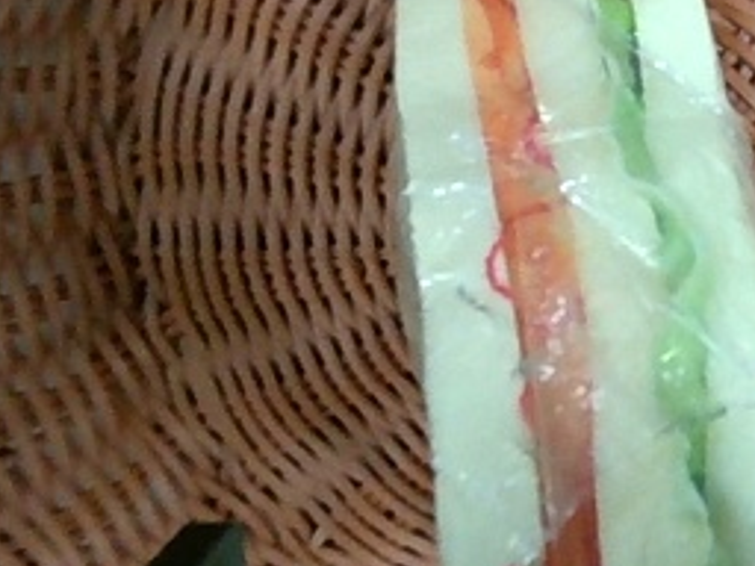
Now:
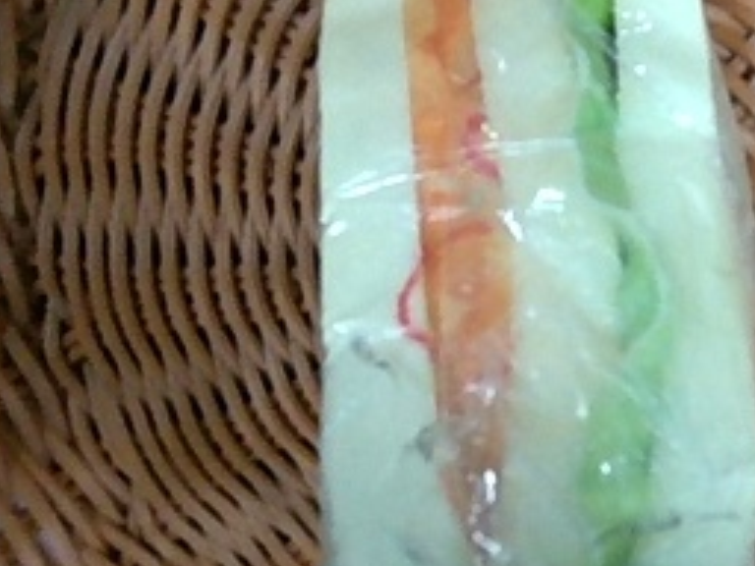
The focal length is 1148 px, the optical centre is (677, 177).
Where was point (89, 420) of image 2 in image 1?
[186, 386]
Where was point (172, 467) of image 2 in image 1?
[258, 425]
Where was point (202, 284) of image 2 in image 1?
[279, 265]
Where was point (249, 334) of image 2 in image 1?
[320, 307]
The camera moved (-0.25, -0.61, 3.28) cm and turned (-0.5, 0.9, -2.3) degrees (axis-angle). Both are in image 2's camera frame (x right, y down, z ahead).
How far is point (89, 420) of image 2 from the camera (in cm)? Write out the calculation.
Same point in image 1: (186, 386)
Lens distortion: small
With the camera's turn undone = (186, 386) rotated by (0.5, -0.9, 2.3) degrees = (157, 357)
Parallax in x = 157 - 89 = 68 px
Pixels from centre = 157 - 677 = -520 px
Depth = (focal length × move right - pixels from centre × move ahead) / parallax = (1148 × (-0.25) - (-520) × 3.28) / 68 = (-287 - (-1705.6)) / 68 = 1418.6 / 68 = 20.9 cm
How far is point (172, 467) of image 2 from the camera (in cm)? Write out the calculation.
Same point in image 1: (258, 425)
Lens distortion: small
With the camera's turn undone = (258, 425) rotated by (0.5, -0.9, 2.3) degrees = (229, 399)
Parallax in y = 399 - 467 = -68 px
Pixels from centre = 399 - 177 = 222 px
Depth = (focal length × move down - pixels from centre × move ahead) / parallax = (1148 × (-0.61) - 222 × 3.28) / (-68) = (-700.28 - 728.16) / (-68) = -1428.44 / (-68) = 21.0 cm
